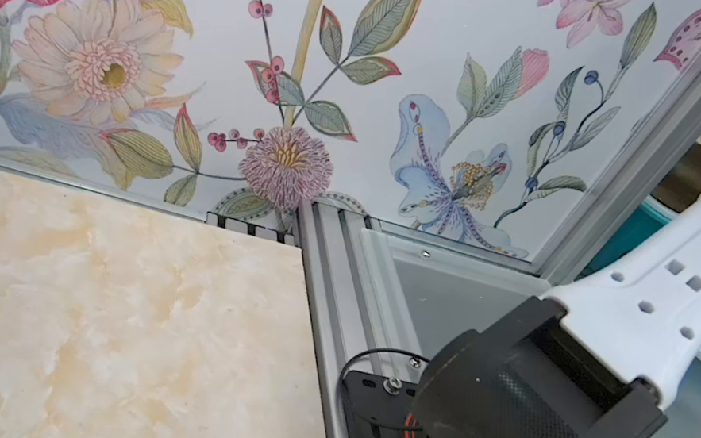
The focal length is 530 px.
The point at (121, 411): less than 700 millimetres from camera? Yes or no? yes
Camera-to-point at (519, 142) range? 566 millimetres
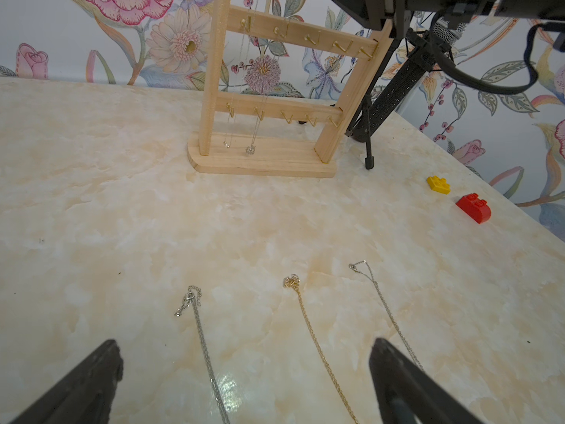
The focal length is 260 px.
The point at (89, 409): less than 120 millimetres from camera? Yes or no? yes
Camera-to-point at (180, 299) range? 230 millimetres
